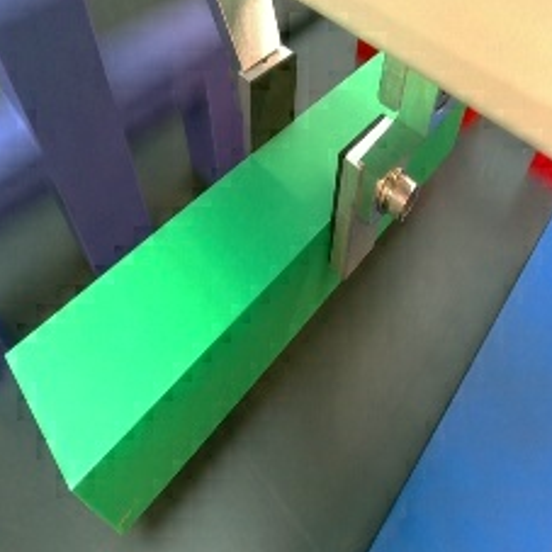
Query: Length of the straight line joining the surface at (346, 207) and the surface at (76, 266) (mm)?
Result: 146
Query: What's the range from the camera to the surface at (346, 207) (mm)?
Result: 112
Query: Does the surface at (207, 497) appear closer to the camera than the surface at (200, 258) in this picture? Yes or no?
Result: No.
